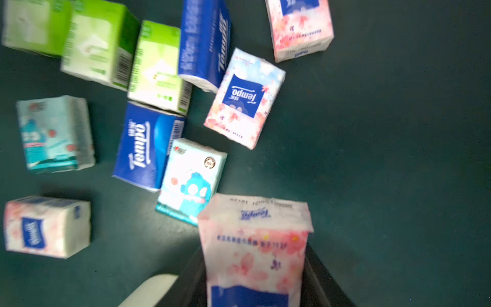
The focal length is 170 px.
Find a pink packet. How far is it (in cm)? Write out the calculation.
Location: (254, 231)
Opposite edges: (202, 250), (304, 250)
Span in the image = 304 − 202 = 102 px
True span ≈ 4.2 cm
Distance = focal length × true span ÷ span in the image = 170 × 4.2 ÷ 102 = 7.0 cm
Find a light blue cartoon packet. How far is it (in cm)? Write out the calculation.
Location: (195, 164)
Opposite edges: (177, 218), (201, 145)
Span in the image = √((201 − 177)² + (218 − 145)²) = 77 px
True span ≈ 7.5 cm
Distance = focal length × true span ÷ span in the image = 170 × 7.5 ÷ 77 = 16.6 cm
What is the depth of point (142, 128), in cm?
17.7
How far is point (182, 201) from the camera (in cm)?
17.5
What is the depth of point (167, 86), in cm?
17.6
